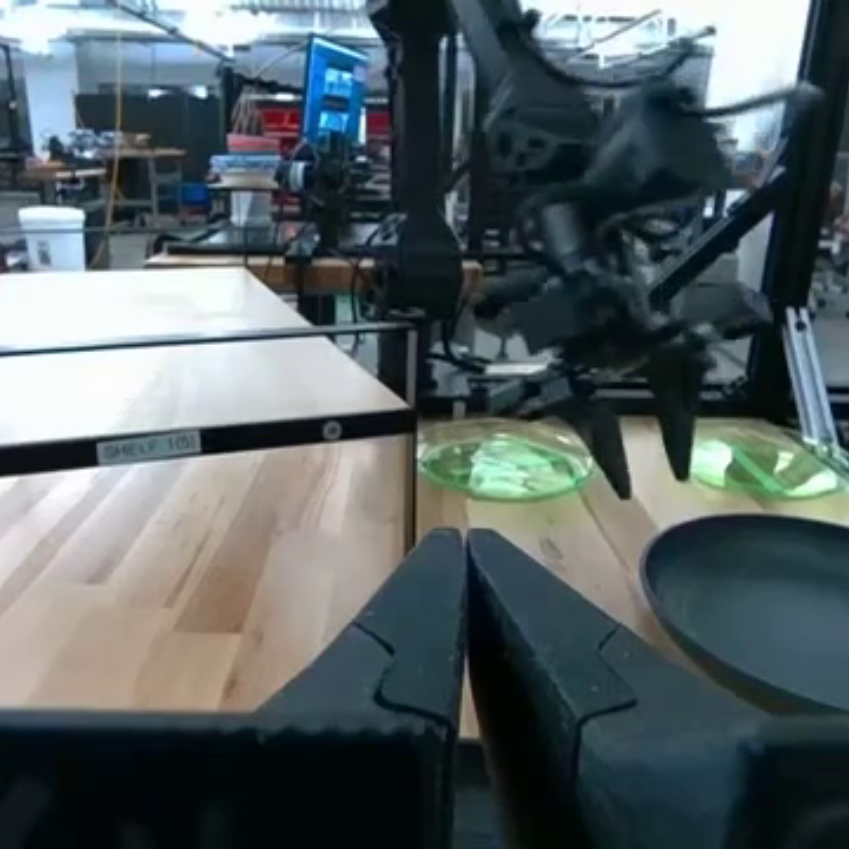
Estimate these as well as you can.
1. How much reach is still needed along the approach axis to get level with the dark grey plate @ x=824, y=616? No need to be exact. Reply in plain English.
The dark grey plate @ x=824, y=616 is 0.28 meters ahead.
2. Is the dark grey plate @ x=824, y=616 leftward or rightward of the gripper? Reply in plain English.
The dark grey plate @ x=824, y=616? right.
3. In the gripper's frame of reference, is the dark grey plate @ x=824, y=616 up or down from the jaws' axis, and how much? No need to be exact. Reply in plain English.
Moving 0.19 meters down aligns it.
